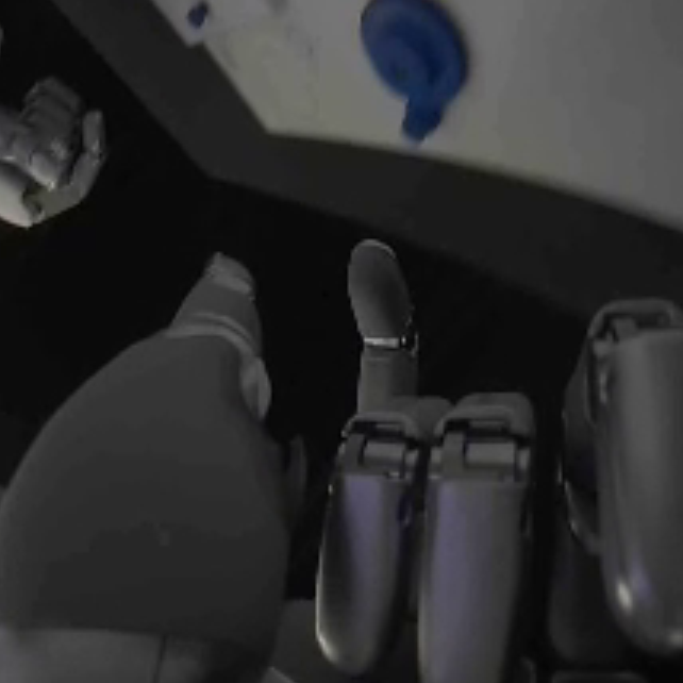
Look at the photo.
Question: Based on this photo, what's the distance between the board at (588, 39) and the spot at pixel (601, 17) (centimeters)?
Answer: Approx. 1.2 centimeters.

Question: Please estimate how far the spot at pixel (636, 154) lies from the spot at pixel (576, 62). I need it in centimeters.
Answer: Approx. 4.5 centimeters.

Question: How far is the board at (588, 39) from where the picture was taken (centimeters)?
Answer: Approx. 14.4 centimeters.

